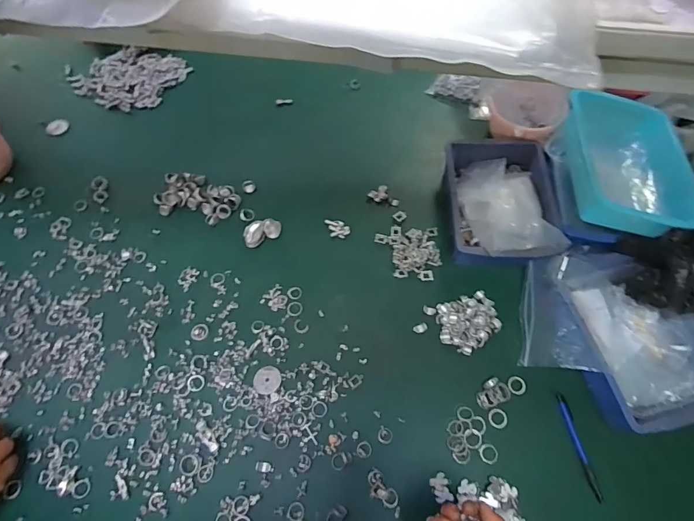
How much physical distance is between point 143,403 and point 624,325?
0.75m

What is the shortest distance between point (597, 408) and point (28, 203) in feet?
3.42

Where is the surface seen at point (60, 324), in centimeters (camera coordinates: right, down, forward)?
(-46.5, 10.3, 67.2)

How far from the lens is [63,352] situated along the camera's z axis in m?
0.65

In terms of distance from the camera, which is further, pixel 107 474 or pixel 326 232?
pixel 326 232

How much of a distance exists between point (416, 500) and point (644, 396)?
35.1 centimetres

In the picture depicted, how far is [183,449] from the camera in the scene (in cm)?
57.9

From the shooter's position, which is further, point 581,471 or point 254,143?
point 254,143

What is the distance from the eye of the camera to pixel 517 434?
0.56 metres

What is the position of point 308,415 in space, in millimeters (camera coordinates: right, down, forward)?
(-56, 228, 595)

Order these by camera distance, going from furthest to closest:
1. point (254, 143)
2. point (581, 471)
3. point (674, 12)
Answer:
1. point (254, 143)
2. point (581, 471)
3. point (674, 12)

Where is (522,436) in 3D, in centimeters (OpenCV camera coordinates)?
(24.7, 24.6, 55.3)

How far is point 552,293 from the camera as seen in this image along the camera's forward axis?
1.968ft

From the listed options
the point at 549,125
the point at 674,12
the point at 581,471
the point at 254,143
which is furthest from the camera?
the point at 254,143

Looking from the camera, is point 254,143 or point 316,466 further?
point 254,143

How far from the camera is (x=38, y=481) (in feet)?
1.86

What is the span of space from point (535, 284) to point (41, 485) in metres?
0.78

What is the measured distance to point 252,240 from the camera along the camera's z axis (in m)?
0.73

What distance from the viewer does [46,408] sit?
2.002ft

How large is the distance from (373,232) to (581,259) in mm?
346

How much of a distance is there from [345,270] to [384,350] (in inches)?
6.03

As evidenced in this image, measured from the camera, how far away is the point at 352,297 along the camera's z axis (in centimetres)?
67.8

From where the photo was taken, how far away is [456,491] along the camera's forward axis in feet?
1.76
